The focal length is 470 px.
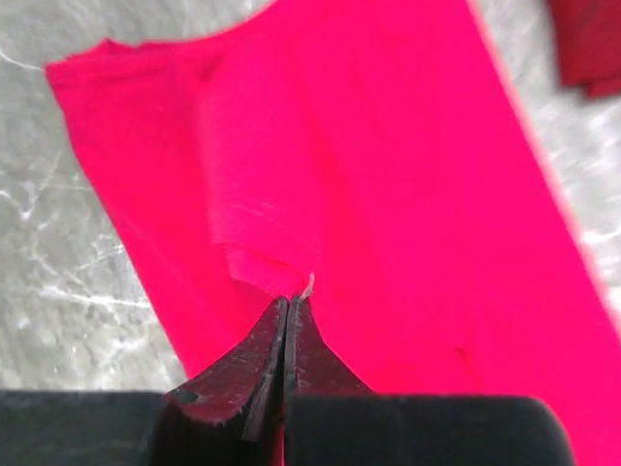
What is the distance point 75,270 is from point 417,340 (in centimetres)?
20.7

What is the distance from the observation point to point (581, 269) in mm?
279

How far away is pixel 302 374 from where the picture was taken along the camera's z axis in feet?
0.28

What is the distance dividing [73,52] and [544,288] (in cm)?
31.6

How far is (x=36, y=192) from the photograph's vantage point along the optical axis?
28.2 centimetres

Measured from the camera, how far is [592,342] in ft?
0.90

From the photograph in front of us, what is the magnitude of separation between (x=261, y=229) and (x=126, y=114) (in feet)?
0.34

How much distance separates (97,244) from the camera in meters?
0.28

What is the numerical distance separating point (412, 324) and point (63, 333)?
0.21 meters

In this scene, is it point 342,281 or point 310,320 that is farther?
point 342,281

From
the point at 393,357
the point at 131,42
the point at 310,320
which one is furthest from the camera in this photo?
the point at 131,42

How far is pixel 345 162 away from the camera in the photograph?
0.911ft

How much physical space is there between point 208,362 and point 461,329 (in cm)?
14.9

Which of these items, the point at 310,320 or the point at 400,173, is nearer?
the point at 310,320

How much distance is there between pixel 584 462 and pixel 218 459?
0.30m

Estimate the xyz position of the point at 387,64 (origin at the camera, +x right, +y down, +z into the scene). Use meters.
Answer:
(0.045, -0.099, 0.281)

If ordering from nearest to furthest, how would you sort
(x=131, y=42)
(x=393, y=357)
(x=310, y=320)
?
(x=310, y=320), (x=393, y=357), (x=131, y=42)

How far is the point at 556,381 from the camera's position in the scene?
27.2 cm

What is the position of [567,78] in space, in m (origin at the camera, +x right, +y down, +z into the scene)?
(0.151, -0.091, 0.281)

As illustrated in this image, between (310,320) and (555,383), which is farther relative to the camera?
(555,383)

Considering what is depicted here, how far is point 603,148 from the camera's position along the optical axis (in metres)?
0.29

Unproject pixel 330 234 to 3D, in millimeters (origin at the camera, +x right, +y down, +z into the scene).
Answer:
(12, 1, 273)

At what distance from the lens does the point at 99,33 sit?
28.9 centimetres
